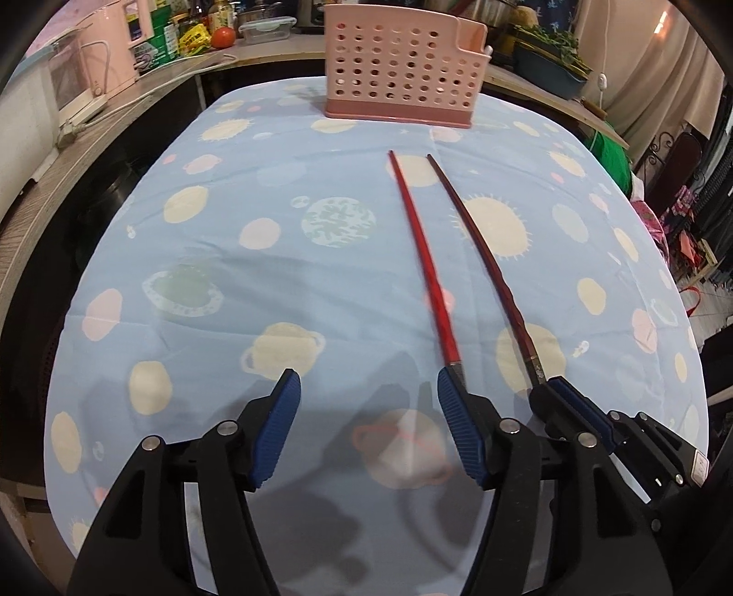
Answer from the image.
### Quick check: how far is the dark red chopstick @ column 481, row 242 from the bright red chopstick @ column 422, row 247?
Approximately 4.7 centimeters.

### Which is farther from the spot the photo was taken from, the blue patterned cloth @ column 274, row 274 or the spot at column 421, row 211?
The spot at column 421, row 211.

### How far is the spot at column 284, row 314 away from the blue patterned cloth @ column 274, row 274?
Approximately 2.9 centimeters.

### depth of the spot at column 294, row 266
Approximately 17.0 centimeters.

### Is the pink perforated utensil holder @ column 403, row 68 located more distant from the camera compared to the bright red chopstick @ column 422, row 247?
Yes.

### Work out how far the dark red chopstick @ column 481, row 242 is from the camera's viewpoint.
Approximately 18.8 centimeters.

